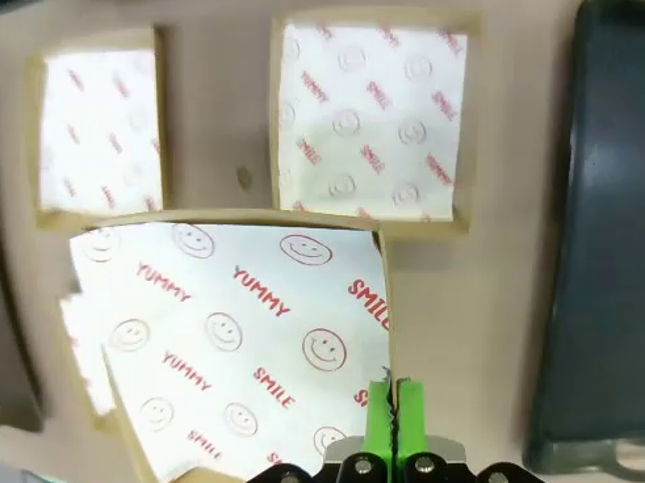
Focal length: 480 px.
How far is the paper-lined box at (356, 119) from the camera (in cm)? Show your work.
Physical size ≈ 14.3 cm
Edges: (269, 117), (477, 124)
Size in pixels = sqrt((477 - 269)^2 + (124 - 117)^2) = 208 px
Depth = focal length * physical size / size in pixels = 480 * 14.3 / 208 = 33.0 cm
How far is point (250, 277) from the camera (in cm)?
15.2
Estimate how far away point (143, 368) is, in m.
0.17
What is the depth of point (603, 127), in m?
0.30
